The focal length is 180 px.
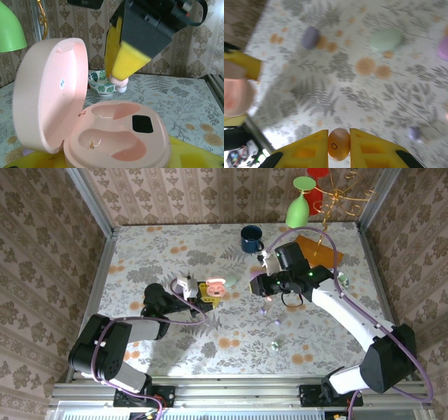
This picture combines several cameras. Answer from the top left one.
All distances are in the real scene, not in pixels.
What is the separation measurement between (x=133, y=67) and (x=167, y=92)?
0.429 m

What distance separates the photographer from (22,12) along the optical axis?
0.703 m

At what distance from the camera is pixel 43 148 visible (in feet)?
0.225

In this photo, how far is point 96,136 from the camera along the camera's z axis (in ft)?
0.254

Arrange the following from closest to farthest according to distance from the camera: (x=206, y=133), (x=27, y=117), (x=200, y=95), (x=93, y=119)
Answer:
(x=27, y=117) → (x=93, y=119) → (x=206, y=133) → (x=200, y=95)

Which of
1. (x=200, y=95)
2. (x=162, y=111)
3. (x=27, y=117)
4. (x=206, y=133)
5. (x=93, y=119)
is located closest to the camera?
(x=27, y=117)

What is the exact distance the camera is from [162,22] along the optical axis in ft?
0.590

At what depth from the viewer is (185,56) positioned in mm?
703

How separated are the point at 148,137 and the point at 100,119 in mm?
26

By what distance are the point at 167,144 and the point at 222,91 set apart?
61.0cm

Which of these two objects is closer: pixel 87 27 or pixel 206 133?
pixel 206 133

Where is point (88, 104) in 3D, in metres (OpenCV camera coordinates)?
(-0.068, 0.059, 0.512)

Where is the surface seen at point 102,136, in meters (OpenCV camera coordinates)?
(-0.004, 0.023, 0.077)

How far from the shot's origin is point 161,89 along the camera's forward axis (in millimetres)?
593

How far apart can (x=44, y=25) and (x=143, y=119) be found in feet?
1.560

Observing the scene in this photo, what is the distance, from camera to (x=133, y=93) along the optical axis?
0.573 metres

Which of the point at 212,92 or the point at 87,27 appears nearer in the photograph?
the point at 212,92

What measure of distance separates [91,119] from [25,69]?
0.038 meters

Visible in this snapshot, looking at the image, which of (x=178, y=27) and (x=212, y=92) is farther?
(x=212, y=92)

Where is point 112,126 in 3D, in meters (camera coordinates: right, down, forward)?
(0.000, 0.019, 0.082)

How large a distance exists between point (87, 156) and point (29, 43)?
80.1cm

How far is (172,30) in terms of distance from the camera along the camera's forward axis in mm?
183

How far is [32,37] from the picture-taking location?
778mm
